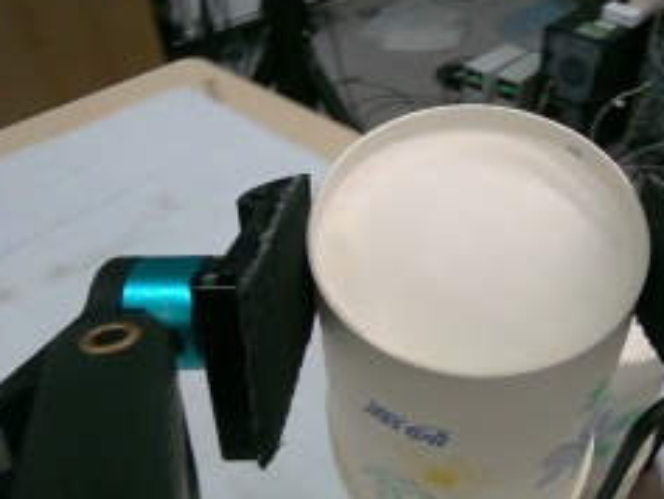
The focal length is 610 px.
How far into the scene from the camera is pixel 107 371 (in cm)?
6.8

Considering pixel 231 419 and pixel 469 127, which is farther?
pixel 469 127

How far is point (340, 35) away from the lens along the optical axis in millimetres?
2459

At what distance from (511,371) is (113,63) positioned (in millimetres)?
2153

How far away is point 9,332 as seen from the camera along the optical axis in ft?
1.446

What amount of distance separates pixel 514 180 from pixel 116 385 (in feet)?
0.228

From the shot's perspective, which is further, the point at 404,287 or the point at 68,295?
the point at 68,295

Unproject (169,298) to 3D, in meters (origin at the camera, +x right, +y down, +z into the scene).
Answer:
(-0.021, 0.006, 0.084)

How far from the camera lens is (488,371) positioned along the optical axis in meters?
0.082

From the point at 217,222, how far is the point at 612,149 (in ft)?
4.996

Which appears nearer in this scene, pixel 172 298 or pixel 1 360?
pixel 172 298

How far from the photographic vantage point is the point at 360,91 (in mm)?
2109

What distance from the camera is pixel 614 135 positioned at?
169.1cm

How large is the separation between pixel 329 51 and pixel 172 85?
1.731m

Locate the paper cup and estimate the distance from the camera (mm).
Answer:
[469, 354], 84 mm

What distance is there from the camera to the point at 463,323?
0.087 m

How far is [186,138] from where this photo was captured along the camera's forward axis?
0.612 metres

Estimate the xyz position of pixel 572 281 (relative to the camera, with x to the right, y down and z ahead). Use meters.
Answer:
(0.037, 0.005, 0.089)
